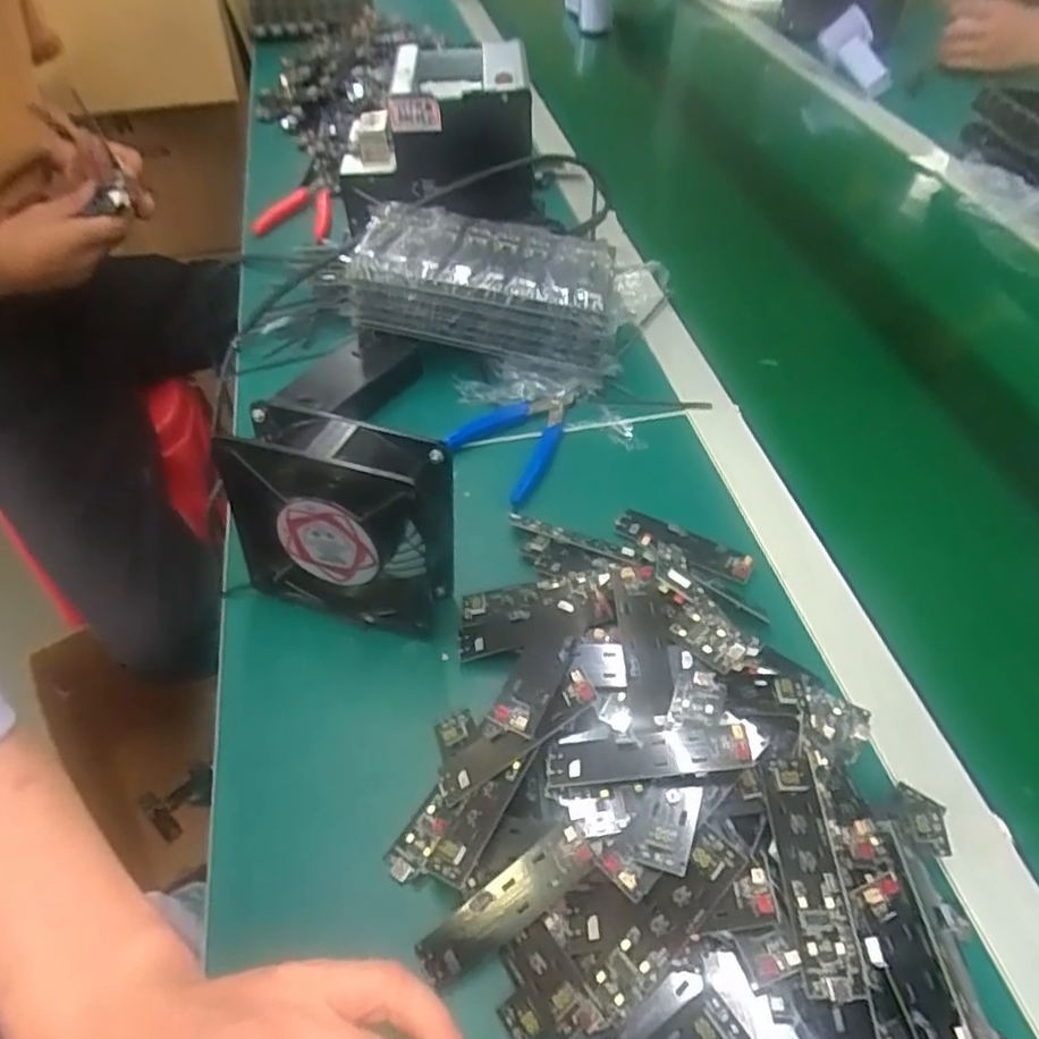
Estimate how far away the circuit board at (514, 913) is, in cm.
31.8
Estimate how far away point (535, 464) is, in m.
0.54
